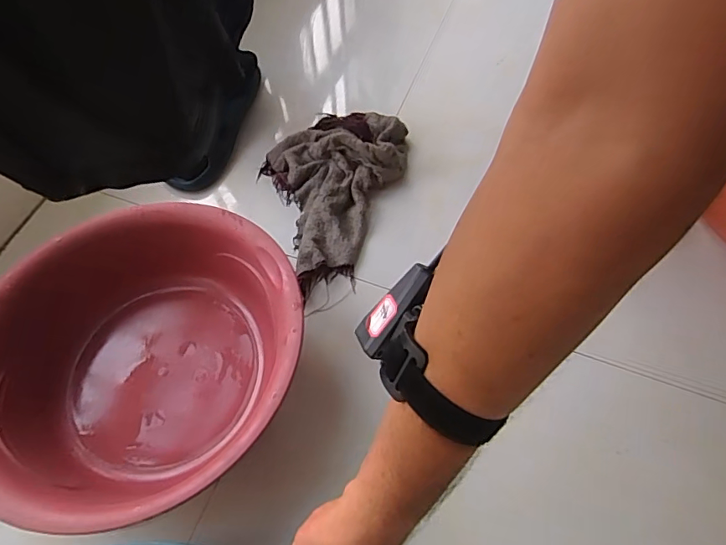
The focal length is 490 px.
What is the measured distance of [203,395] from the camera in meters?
0.618

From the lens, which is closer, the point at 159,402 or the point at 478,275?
the point at 478,275

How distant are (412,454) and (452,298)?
92 mm

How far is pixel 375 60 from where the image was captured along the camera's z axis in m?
1.903

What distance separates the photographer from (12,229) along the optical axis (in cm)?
74.9

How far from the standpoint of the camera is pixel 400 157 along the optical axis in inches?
29.62

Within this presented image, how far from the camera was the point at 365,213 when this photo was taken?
0.731 metres

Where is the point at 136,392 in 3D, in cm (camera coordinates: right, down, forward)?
(-29.1, 15.5, 63.2)

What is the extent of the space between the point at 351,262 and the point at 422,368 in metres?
0.439

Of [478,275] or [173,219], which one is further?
[173,219]

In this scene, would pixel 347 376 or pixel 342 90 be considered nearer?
pixel 347 376

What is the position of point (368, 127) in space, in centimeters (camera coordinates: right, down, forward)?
(0.9, -22.3, 76.4)

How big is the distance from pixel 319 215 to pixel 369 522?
1.586 ft

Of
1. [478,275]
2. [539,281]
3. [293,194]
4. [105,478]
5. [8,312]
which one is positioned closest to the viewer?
[539,281]

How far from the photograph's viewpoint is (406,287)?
31.9cm

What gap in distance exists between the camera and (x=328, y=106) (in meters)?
1.938

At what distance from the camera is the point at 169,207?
24.39 inches

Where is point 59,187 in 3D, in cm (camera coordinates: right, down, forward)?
(-18.9, -5.3, 30.5)

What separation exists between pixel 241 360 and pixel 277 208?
0.255 meters

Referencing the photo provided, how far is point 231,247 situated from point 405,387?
41.5 cm

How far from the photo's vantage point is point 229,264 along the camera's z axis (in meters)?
0.646

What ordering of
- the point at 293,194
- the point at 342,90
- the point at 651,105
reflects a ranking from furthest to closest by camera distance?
the point at 342,90
the point at 293,194
the point at 651,105

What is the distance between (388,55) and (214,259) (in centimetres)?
151.3
